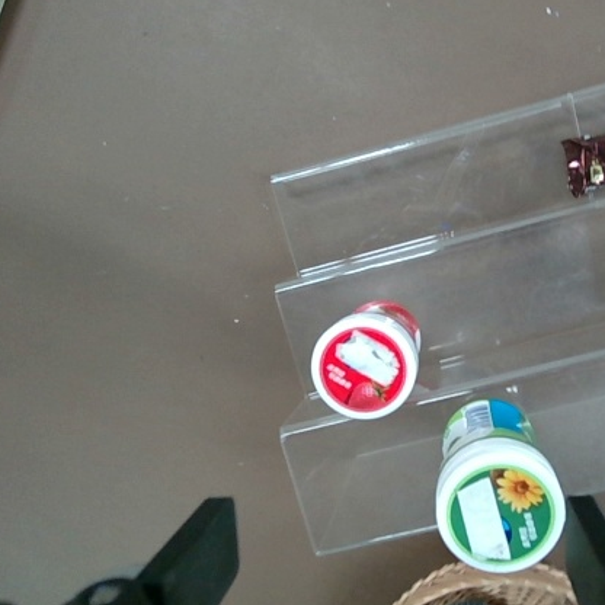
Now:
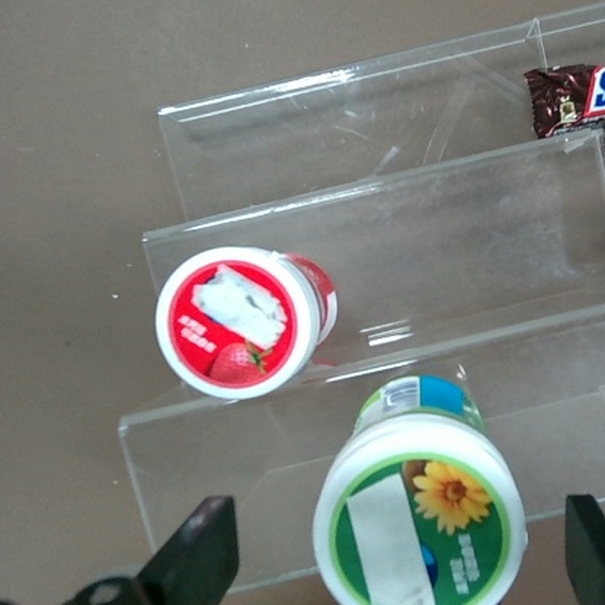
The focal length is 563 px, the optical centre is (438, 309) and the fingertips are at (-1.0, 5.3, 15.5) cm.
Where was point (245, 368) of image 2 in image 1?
[371, 399]
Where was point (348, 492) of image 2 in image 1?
[457, 488]
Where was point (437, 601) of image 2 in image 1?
[511, 551]
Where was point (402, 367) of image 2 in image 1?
[475, 391]
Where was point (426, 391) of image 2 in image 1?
[496, 414]
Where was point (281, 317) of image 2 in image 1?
[395, 365]
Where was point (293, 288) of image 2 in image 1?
[403, 345]
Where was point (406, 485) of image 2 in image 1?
[492, 484]
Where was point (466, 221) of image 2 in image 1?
[517, 272]
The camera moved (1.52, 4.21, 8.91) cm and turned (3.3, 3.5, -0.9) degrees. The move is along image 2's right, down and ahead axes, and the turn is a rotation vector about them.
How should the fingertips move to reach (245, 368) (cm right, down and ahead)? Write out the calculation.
Same point in image 1: (371, 399)
Lens distortion: small
Without the rotation = (371, 399) rotated by (-3.3, -3.5, 0.9) degrees = (333, 432)
Parallax in x = 333 - 245 = 88 px
Pixels from centre = 333 - 438 = -105 px
Depth = (focal length × move right - pixels from centre × move ahead) / parallax = (563 × 1.52 - (-105) × 8.91) / 88 = (855.76 - (-935.55)) / 88 = 1791.31 / 88 = 20.4 cm
Right of the camera = (x - centre x) × depth / focal length = (245 - 438) × 20.4 / 563 = -7.0 cm
Down from the camera = (y - centre y) × depth / focal length = (368 - 309) × 20.4 / 563 = 2.1 cm
Offset = (right, down, depth) - fingertips = (-7.0, 2.1, 20.4) - (-1.0, 5.3, 15.5) = (-6.0, -3.2, 4.9) cm
Between the fingers? no
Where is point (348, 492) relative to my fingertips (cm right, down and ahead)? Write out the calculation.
Same point in image 1: (457, 488)
Lens distortion: small
Without the rotation = (457, 488) rotated by (-3.3, -3.5, 0.9) degrees = (419, 524)
Parallax in x = 419 - 348 = 71 px
Pixels from centre = 419 - 438 = -19 px
Depth = (focal length × move right - pixels from centre × move ahead) / parallax = (563 × 1.52 - (-19) × 8.91) / 71 = (855.76 - (-169.29)) / 71 = 1025.05 / 71 = 14.4 cm
Right of the camera = (x - centre x) × depth / focal length = (348 - 438) × 14.4 / 563 = -2.3 cm
Down from the camera = (y - centre y) × depth / focal length = (492 - 309) × 14.4 / 563 = 4.7 cm
Offset = (right, down, depth) - fingertips = (-2.3, 4.7, 14.4) - (-1.0, 5.3, 15.5) = (-1.3, -0.6, -1.1) cm
Between the fingers? yes
